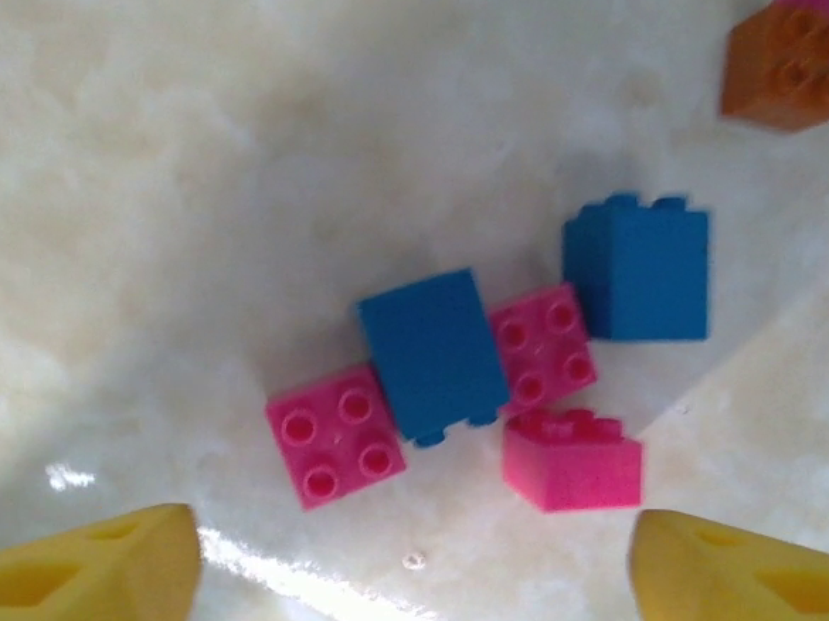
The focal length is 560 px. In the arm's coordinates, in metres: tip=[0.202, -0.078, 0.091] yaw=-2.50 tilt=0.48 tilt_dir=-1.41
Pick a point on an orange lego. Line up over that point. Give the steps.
Orange lego: at (788, 65)
Spot straight below the gripper: (362, 449)
Gap right in the picture: about 0.134 m
Gap up in the picture: about 0.116 m
Picture right, in the arm's axes = (cos(yaw), sin(yaw)) = (cos(-2.50), sin(-2.50)) = (-0.801, -0.598)
Picture up, in the arm's axes = (-sin(yaw), cos(yaw)) = (0.598, -0.801)
Move = gap right * picture right + gap up * picture up = 0.134 * (-0.801, -0.598) + 0.116 * (0.598, -0.801) = (-0.038, -0.173) m
Goal = tip + move = (0.202, -0.078) + (-0.038, -0.173) = (0.164, -0.251) m
Length of the move = sqrt((-0.038)^2 + (-0.173)^2) = 0.177 m
Lined up before moving (within 0.02 m)? 0.177 >= 0.02, so no
